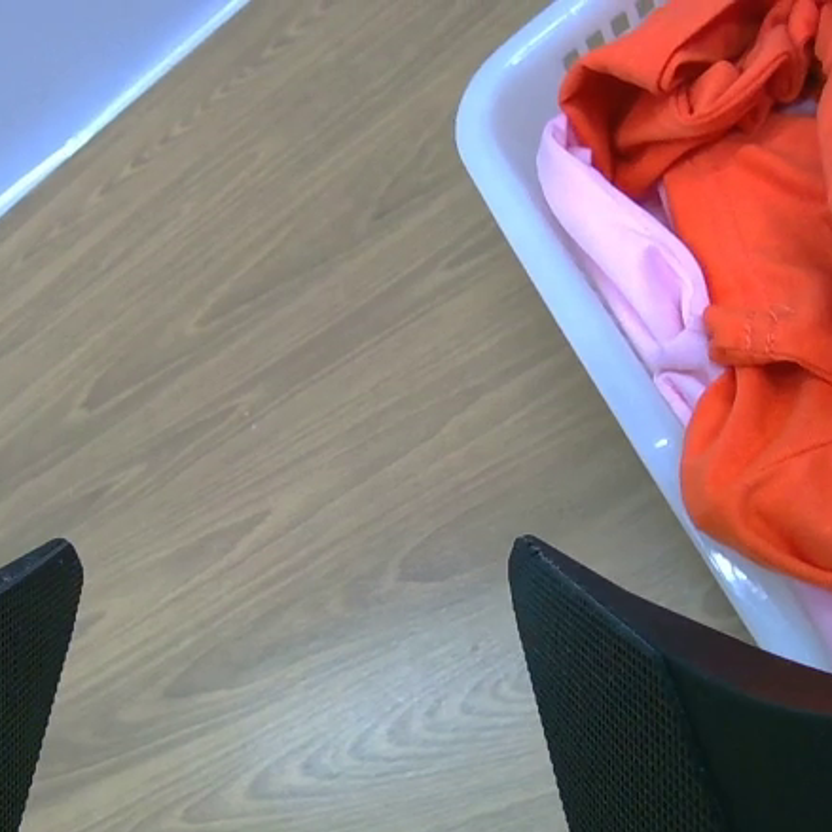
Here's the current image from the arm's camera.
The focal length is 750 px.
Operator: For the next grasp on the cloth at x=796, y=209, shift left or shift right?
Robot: right
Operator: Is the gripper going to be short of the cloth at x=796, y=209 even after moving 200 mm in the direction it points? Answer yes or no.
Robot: no
